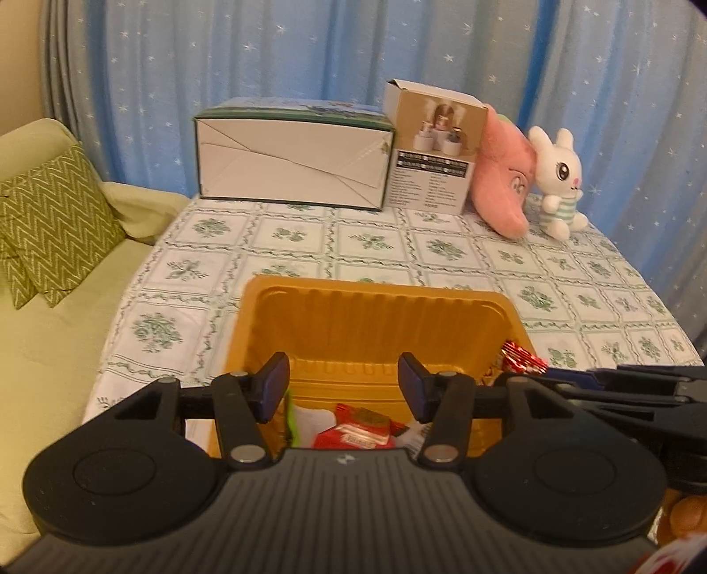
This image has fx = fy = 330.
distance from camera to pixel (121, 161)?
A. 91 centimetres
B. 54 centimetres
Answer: A. 91 centimetres
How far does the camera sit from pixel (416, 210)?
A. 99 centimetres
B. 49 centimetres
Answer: B. 49 centimetres
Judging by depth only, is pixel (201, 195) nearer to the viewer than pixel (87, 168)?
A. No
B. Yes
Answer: B. Yes
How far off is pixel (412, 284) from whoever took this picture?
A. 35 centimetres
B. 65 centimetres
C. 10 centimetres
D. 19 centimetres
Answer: A. 35 centimetres
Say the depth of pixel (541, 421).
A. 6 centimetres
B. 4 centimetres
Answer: A. 6 centimetres
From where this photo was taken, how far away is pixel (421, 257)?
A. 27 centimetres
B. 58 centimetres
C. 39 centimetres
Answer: C. 39 centimetres
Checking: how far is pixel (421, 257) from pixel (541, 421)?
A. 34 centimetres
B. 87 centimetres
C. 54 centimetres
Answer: A. 34 centimetres
